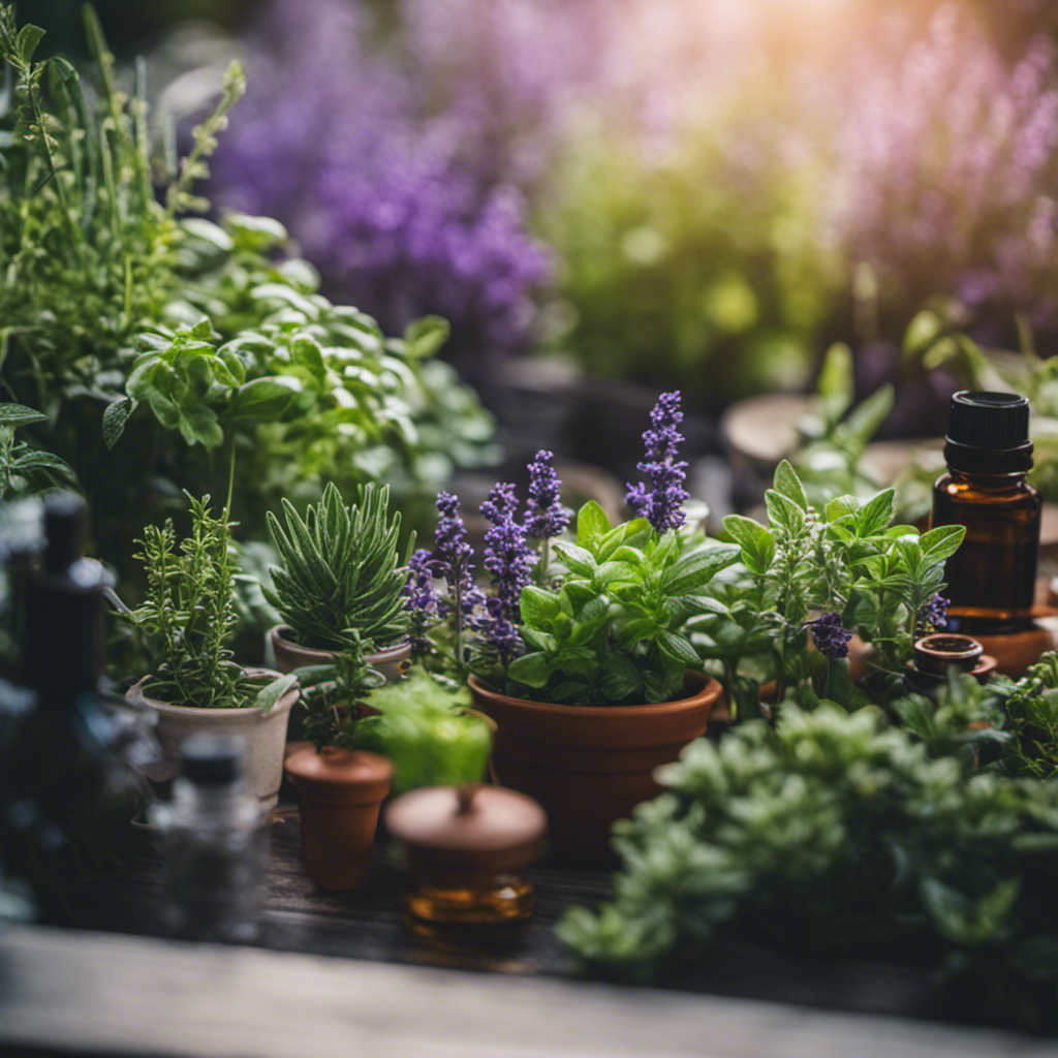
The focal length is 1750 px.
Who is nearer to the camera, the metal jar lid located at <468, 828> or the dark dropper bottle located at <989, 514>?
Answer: It looks like the metal jar lid is nearer.
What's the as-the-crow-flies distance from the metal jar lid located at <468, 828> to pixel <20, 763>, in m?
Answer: Just about 0.143 metres.
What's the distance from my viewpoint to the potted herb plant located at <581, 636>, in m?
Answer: Depth: 0.632 metres.
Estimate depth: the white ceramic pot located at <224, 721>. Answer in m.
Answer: It's roughly 0.633 metres from the lens.
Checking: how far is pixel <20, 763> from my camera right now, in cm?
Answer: It's about 55.5 centimetres away.
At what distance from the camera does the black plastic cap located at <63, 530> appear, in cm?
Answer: Close to 55.7 centimetres.
